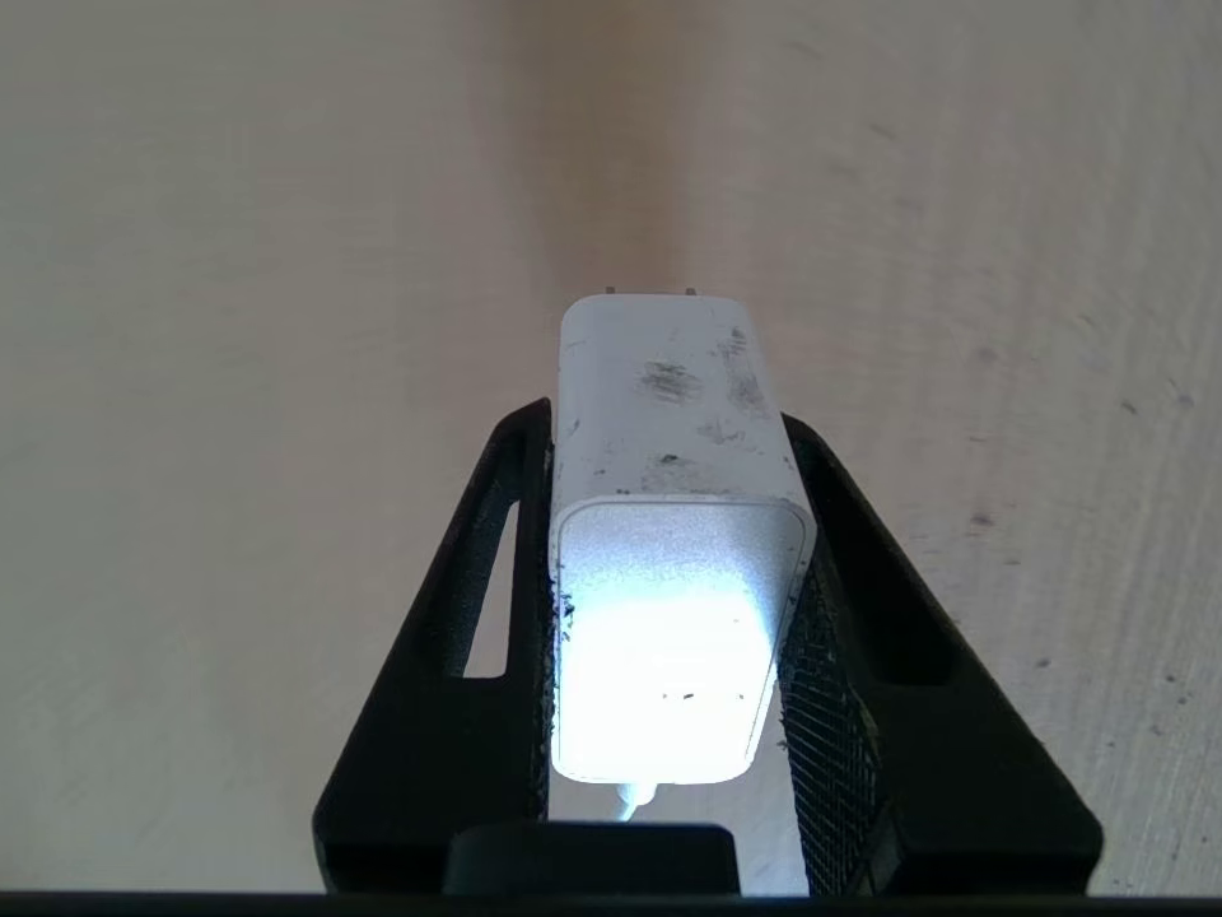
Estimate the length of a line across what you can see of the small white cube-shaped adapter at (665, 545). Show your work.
Real size ≈ 3.1 cm
Endpoints: (550, 545), (814, 545)
Size in pixels = 814 − 550 = 264 px
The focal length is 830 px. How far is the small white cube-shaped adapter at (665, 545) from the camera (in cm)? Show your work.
Distance = focal length × real size ÷ size in pixels = 830 × 3.1 ÷ 264 = 9.7 cm
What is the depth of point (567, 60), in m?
0.181
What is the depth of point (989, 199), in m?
0.177
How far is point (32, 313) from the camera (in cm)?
21.5
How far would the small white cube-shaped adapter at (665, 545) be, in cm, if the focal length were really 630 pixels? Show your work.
Distance = focal length × real size ÷ size in pixels = 630 × 3.1 ÷ 264 = 7.4 cm
